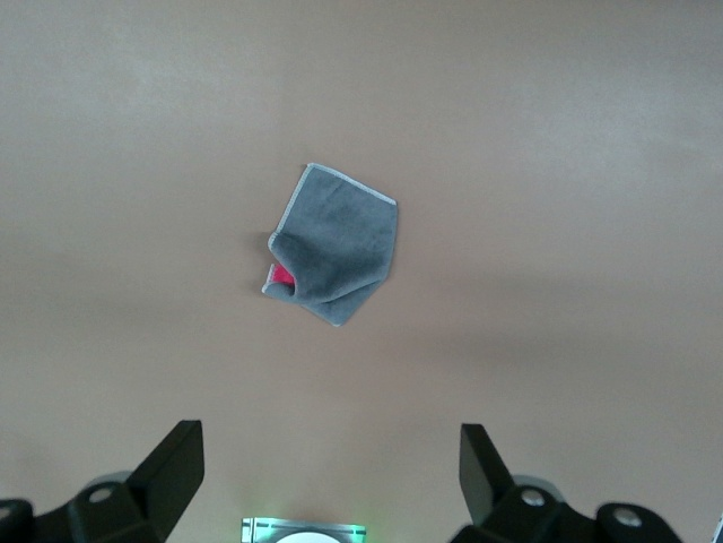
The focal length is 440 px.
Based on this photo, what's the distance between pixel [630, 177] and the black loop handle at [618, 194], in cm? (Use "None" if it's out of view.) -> None
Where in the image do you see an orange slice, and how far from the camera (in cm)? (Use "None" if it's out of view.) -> None
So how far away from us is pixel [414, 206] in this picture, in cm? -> 56.6 centimeters.
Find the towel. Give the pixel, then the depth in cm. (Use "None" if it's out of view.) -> [339, 244], 57.2 centimeters
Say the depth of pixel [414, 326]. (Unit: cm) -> 60.6 centimeters.
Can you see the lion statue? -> No.
